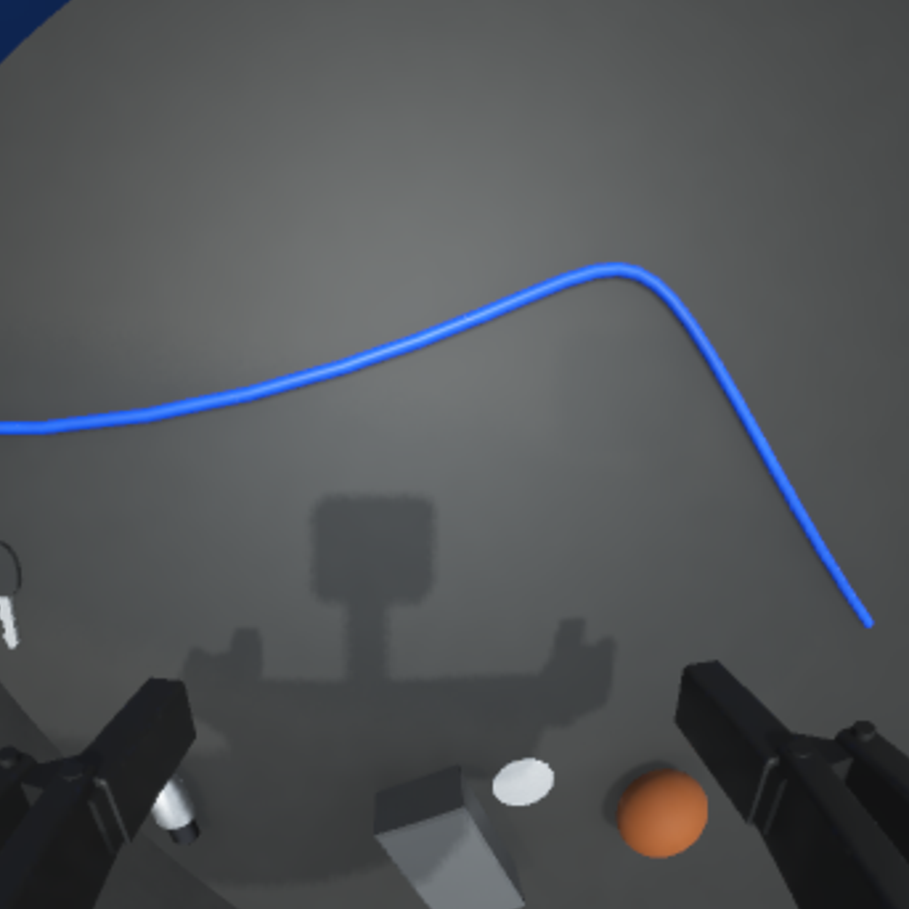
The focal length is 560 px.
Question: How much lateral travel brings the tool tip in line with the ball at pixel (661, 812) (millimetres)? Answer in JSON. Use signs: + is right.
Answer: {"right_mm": 90}

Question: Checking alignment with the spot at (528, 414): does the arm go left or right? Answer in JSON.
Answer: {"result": "right"}

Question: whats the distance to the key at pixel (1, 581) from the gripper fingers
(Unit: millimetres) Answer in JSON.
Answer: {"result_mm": 194}

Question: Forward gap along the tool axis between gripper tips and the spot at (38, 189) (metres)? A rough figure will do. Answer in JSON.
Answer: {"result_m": 0.08}

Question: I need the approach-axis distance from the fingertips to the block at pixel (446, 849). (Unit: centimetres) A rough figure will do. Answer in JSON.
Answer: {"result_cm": 6}

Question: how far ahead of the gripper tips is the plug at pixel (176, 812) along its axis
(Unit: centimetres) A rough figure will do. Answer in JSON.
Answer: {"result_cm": 6}

